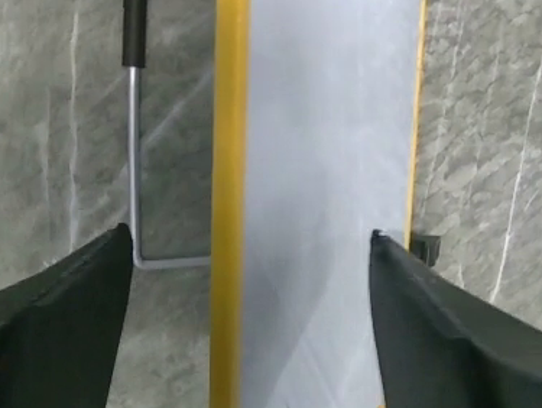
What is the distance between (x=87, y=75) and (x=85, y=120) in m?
0.02

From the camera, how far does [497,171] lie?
368 millimetres

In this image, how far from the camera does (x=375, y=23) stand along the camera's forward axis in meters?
0.21

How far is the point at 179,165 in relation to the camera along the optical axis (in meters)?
0.28

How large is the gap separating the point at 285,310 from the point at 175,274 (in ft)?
0.46

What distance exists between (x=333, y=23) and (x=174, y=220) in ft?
0.46

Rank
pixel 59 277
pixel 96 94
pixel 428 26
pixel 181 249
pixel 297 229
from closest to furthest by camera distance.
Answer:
1. pixel 59 277
2. pixel 297 229
3. pixel 96 94
4. pixel 181 249
5. pixel 428 26

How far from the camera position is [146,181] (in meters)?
0.27

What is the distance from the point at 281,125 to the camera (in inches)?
5.61

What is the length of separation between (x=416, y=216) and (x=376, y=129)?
12.8 cm

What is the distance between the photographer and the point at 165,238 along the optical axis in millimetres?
279

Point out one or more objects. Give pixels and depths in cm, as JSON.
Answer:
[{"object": "black sleeve", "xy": [136, 22], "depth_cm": 25.2}, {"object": "whiteboard", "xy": [327, 116], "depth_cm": 17.5}]

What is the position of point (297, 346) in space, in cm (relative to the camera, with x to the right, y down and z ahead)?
(0.8, 4.2, 16.8)

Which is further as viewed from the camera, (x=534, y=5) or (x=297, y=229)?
(x=534, y=5)

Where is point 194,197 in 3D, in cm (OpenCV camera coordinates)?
(-3.8, -0.3, 28.1)

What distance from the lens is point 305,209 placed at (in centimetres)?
16.5

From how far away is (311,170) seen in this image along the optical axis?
0.17 m

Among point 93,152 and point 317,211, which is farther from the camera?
point 93,152
